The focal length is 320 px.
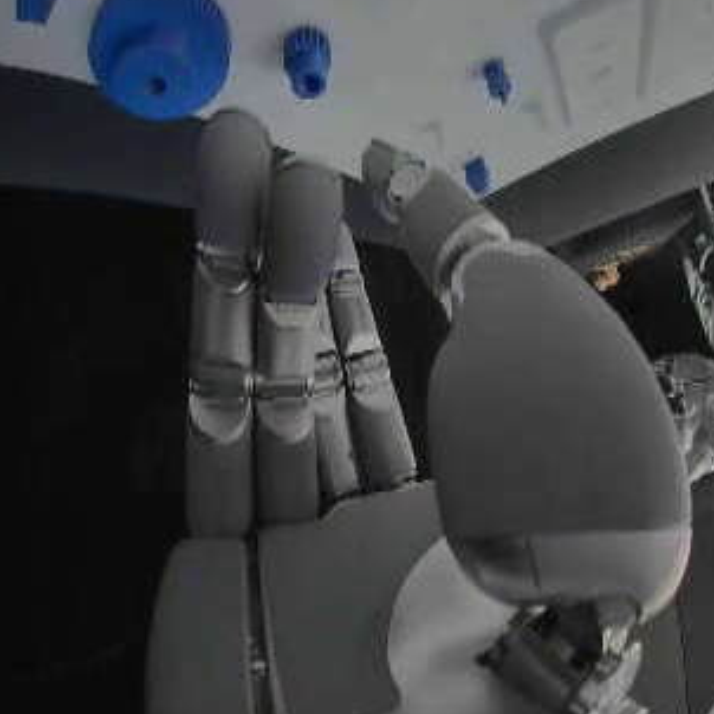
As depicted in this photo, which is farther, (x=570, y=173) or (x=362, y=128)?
(x=570, y=173)

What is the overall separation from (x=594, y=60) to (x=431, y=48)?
10.5 cm

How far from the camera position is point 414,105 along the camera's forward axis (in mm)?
163

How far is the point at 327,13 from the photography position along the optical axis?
0.336ft

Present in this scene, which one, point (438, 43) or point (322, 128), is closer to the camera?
point (438, 43)

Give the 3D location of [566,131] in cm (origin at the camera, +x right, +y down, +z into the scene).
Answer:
(16.8, -14.7, 19.4)

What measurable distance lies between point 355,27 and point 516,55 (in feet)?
0.303

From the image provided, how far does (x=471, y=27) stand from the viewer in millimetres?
111

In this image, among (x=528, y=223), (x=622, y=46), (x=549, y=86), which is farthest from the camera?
(x=528, y=223)

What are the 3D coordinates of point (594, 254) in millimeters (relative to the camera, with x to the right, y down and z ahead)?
(1020, -338, 1084)

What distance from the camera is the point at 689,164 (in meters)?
0.259

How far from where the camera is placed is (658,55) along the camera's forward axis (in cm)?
10.1

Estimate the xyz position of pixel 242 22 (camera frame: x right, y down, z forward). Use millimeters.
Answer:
(-54, -107, 100)

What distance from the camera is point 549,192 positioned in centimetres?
33.1

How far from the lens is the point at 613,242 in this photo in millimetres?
1030

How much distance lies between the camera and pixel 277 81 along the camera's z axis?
0.134 meters

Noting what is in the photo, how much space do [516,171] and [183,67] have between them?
281 millimetres

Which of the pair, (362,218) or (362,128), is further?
(362,218)

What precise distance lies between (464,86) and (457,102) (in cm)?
1.4

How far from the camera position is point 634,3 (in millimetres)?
76

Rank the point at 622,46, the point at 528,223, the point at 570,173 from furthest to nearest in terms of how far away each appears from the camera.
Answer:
1. the point at 528,223
2. the point at 570,173
3. the point at 622,46

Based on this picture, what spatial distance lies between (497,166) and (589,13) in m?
0.156

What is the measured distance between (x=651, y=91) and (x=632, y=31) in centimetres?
8.3
